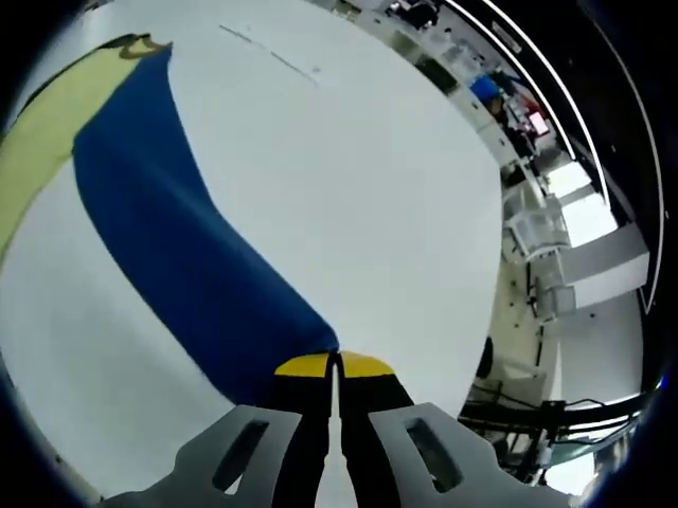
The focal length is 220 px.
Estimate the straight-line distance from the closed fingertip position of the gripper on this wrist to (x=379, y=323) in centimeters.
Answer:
7.0

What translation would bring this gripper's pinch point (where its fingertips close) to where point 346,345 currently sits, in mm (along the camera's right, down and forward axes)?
(-2, 18, 43)

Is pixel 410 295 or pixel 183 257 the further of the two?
pixel 410 295

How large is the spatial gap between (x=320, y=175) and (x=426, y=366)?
0.23m

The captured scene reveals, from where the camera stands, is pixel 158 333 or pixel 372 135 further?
pixel 372 135

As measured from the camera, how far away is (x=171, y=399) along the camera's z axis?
96 millimetres

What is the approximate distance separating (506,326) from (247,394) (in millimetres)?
2669

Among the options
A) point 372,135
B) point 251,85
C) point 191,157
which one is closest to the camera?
point 191,157

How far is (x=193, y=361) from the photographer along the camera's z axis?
0.11 meters

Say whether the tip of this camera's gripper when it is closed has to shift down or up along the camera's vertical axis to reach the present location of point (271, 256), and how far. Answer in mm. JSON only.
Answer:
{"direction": "up", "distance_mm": 54}

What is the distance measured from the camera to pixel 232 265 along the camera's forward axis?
0.460 feet

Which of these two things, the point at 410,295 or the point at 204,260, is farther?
the point at 410,295

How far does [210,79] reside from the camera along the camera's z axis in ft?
0.57

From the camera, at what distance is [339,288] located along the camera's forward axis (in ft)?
0.60

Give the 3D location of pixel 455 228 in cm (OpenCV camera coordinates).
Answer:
(18.0, -4.0, 30.2)

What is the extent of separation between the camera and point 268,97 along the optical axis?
0.21m

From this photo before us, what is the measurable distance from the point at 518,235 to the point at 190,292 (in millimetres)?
1990

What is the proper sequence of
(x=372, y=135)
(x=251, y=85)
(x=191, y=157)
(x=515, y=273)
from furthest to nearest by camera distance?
(x=515, y=273), (x=372, y=135), (x=251, y=85), (x=191, y=157)

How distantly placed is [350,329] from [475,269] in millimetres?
246

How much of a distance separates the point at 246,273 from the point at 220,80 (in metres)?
0.24

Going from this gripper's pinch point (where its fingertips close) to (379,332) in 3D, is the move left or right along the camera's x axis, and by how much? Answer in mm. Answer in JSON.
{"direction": "right", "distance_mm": 28}

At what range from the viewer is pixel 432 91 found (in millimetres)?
527

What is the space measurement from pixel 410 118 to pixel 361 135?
0.18 meters

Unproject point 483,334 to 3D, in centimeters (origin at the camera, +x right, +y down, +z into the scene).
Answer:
(22.9, 12.4, 27.6)

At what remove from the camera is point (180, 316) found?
0.12m

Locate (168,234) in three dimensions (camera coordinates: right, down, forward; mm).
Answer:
(-117, -14, 126)

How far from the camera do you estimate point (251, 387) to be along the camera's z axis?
0.395 ft
